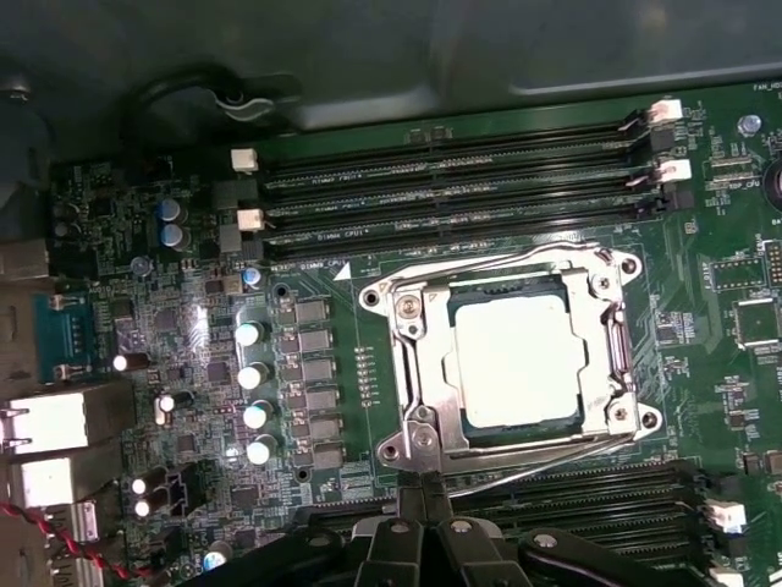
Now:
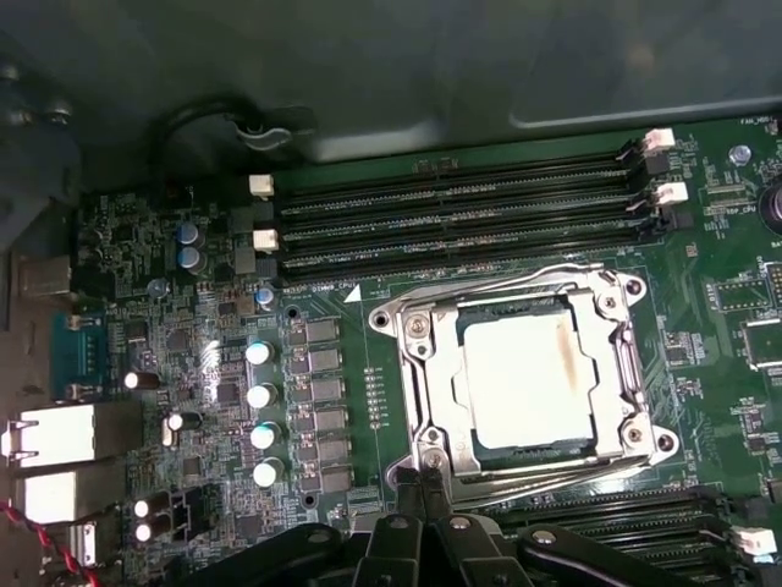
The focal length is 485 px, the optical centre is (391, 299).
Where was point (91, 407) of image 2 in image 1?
[80, 395]
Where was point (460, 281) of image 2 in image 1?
[452, 259]
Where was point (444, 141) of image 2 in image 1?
[438, 108]
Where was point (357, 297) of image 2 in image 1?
[347, 275]
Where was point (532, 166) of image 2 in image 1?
[530, 136]
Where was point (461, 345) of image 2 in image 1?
[452, 326]
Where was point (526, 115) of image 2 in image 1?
[526, 82]
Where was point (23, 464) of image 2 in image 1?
[18, 450]
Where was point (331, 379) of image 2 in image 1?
[322, 359]
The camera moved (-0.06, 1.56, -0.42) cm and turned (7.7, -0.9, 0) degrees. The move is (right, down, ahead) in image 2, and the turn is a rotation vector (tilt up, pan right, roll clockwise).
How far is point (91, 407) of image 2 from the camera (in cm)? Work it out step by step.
Match in image 1: (80, 395)
Lens distortion: small
Without the rotation = (80, 395) rotated by (-7.7, 0.9, 0) degrees = (80, 464)
Parallax in y = 464 - 407 = 57 px
Pixels from centre = 464 - 299 = 165 px
Depth = (focal length × move down - pixels from centre × move ahead) / parallax = (485 × 1.56 - 165 × (-0.42)) / 57 = (756.6 - (-69.3)) / 57 = 825.9 / 57 = 14.5 cm
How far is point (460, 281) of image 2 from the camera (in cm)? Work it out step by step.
Match in image 1: (452, 259)
Lens distortion: small
Without the rotation = (452, 259) rotated by (-7.7, 0.9, 0) degrees = (460, 324)
Parallax in y = 324 - 281 = 43 px
Pixels from centre = 324 - 299 = 25 px
Depth = (focal length × move down - pixels from centre × move ahead) / parallax = (485 × 1.56 - 25 × (-0.42)) / 43 = (756.6 - (-10.5)) / 43 = 767.1 / 43 = 17.8 cm
